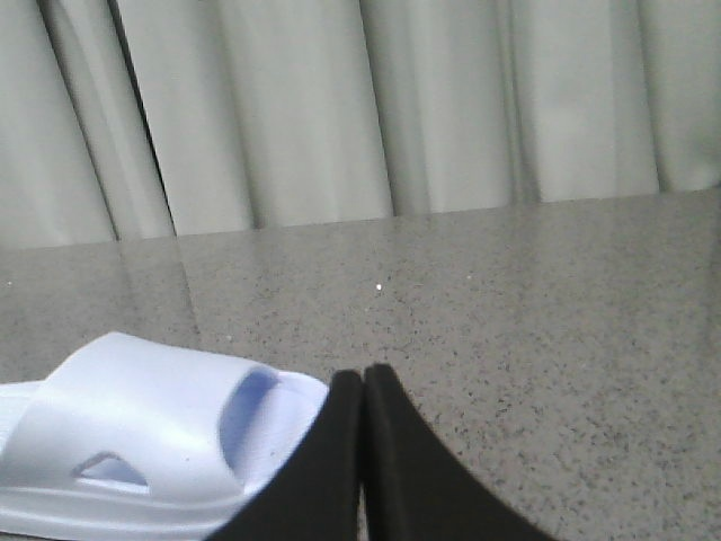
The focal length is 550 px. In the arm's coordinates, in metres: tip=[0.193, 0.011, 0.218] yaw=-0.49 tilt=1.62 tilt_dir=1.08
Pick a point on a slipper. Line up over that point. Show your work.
Slipper: at (147, 440)
Where the gripper would land: below the image
Error right in the image ≈ -0.096 m
Error up in the image ≈ 0.089 m
Image right, in the arm's axes = (cos(yaw), sin(yaw)) = (cos(-0.49), sin(-0.49)) = (0.882, -0.471)
Image up, in the arm's axes = (-sin(yaw), cos(yaw)) = (0.471, 0.882)
Move = error right × image right + error up × image up = -0.096 × (0.882, -0.471) + 0.089 × (0.471, 0.882) = (-0.043, 0.124) m
Goal = tip + move = (0.193, 0.011) + (-0.043, 0.124) = (0.150, 0.135) m
Distance to move = √((-0.043)² + 0.124²) = 0.131 m
Lined up to begin with (within 0.02 m)? 0.131 ≥ 0.02, so no
